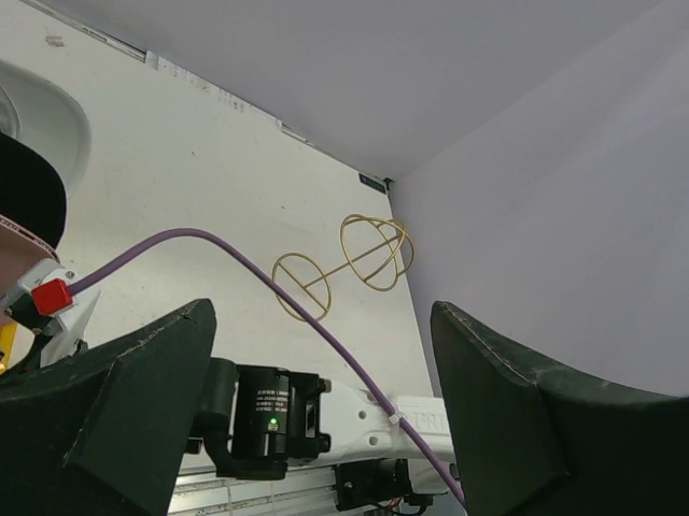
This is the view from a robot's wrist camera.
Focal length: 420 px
The scene depth at pixel column 526, row 460 is 73 millimetres.
Weighing pixel column 338, row 106 against pixel column 160, row 192 for camera distance, the nearer is pixel column 160, row 192.
The camera's distance to pixel column 308, row 170 is greater than its distance to pixel column 96, row 311 by 457 millimetres.
The range from the camera to pixel column 460, row 320 is 117 millimetres.
From the lens, pixel column 462, row 280 is about 1042 millimetres away.
Between pixel column 160, row 192 and pixel column 96, row 311, the distance is 231 millimetres.
